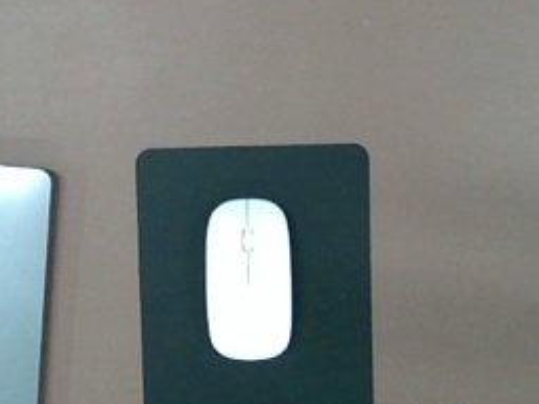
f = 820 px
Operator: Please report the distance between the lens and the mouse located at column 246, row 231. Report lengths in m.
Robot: Depth: 0.563 m.
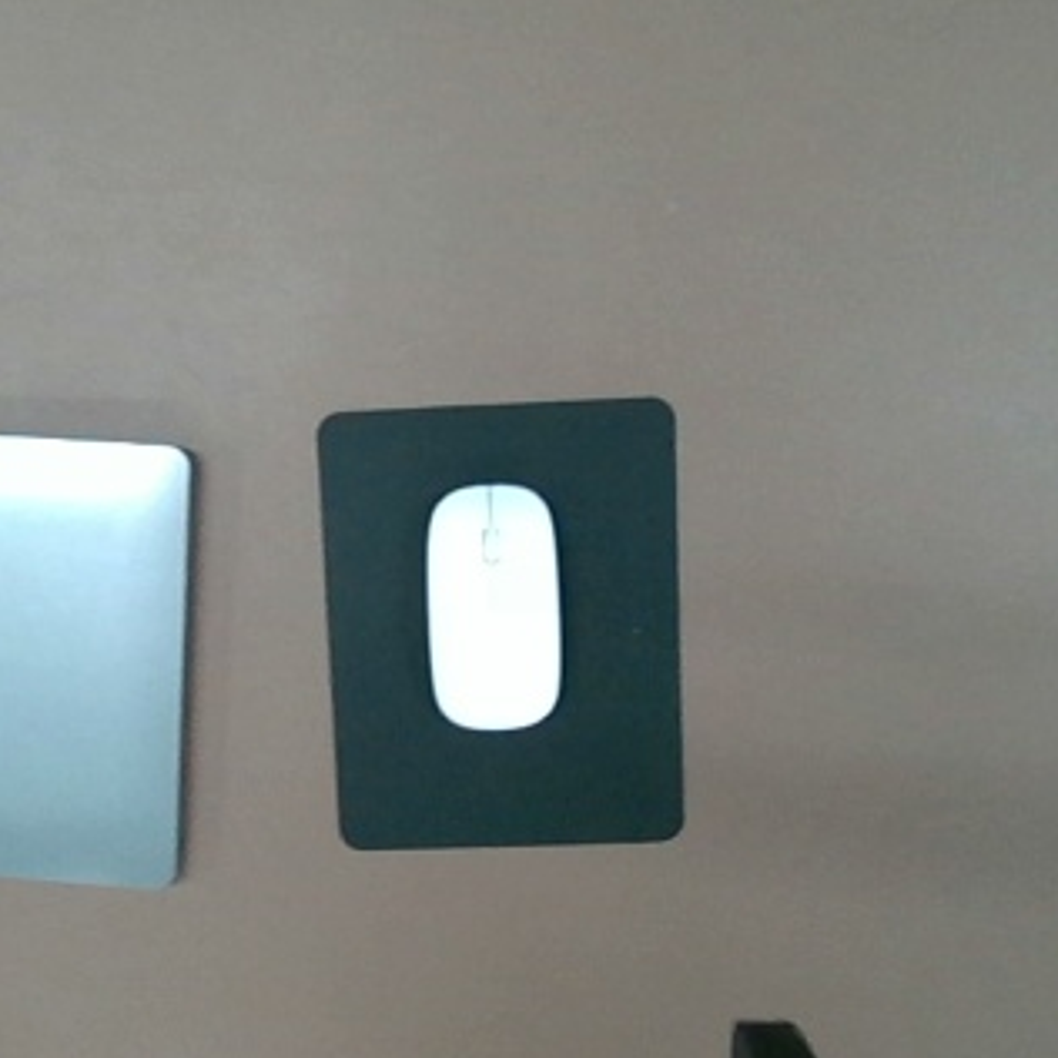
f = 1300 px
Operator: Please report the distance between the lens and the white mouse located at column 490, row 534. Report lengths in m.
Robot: Depth: 0.585 m.
